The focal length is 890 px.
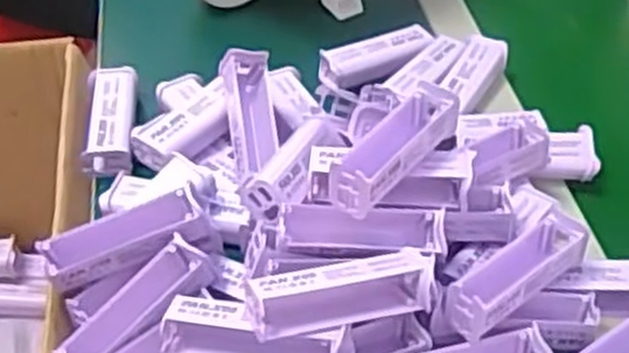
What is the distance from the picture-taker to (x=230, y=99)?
62.2 centimetres

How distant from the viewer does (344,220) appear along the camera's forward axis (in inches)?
21.50

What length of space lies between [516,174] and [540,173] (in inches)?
1.18

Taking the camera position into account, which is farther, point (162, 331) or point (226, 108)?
point (226, 108)

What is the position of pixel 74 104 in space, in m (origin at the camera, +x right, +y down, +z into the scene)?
(-0.189, -0.057, 0.709)

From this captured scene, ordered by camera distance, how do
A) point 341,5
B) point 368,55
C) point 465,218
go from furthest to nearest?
point 341,5, point 368,55, point 465,218

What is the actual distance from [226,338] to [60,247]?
119 mm

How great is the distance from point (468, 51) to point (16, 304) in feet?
1.583

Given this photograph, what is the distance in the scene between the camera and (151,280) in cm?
53.5

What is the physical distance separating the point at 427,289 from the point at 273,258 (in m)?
0.093

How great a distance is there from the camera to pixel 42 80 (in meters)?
0.776

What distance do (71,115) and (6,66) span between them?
112mm

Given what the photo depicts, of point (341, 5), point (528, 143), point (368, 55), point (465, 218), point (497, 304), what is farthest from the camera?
point (341, 5)

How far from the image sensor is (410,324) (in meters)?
0.517

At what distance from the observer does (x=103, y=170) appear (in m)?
0.660

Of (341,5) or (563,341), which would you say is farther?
(341,5)

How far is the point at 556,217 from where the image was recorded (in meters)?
0.546

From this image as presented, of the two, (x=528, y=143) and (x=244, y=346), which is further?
(x=528, y=143)

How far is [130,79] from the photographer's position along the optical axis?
70.8cm

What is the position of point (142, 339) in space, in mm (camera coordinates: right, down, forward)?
(-97, 93, 512)

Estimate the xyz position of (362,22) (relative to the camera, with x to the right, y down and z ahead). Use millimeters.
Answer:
(45, -145, 834)

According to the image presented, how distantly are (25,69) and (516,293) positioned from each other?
0.475 meters

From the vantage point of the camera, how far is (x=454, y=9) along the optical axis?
2.913 feet
